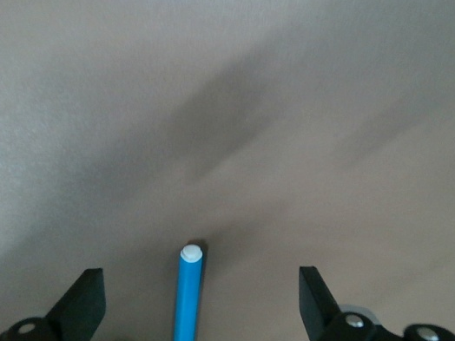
Where does the blue marker sit laterally compared with the fingertips?
Answer:
Left by 1.3 cm.
The blue marker: how far in front of the fingers, along the direction the hand points?
Answer:
6.5 cm.
